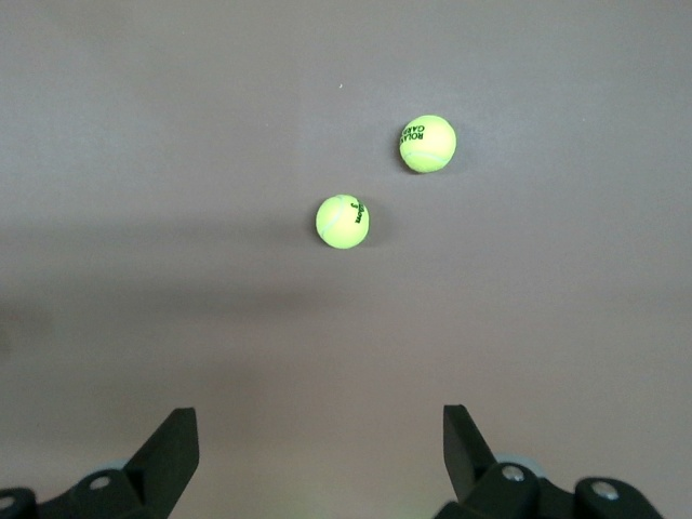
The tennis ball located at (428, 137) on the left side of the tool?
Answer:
nope
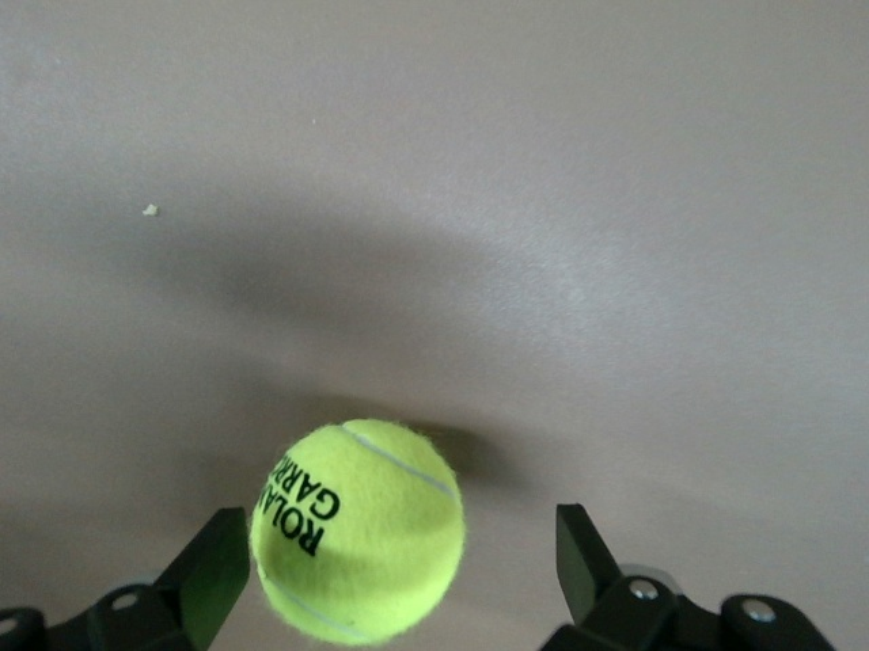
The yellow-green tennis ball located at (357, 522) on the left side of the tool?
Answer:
yep
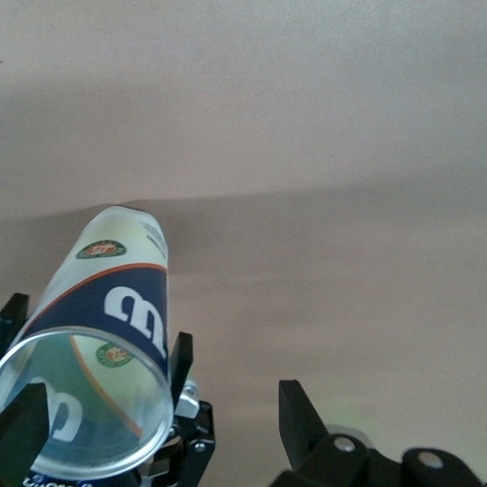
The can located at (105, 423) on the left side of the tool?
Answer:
yep
